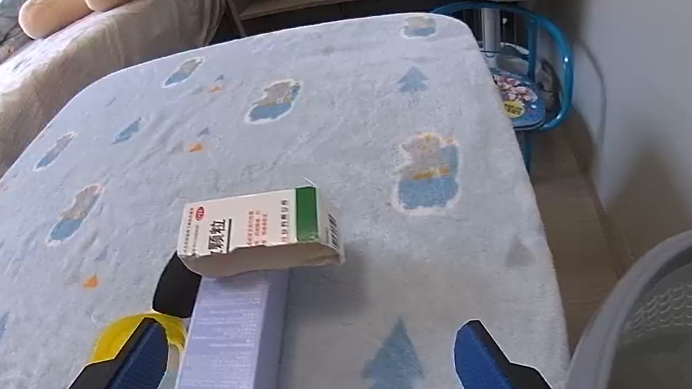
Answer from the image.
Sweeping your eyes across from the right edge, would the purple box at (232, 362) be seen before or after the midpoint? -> after
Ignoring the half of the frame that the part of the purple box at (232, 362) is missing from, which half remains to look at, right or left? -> left
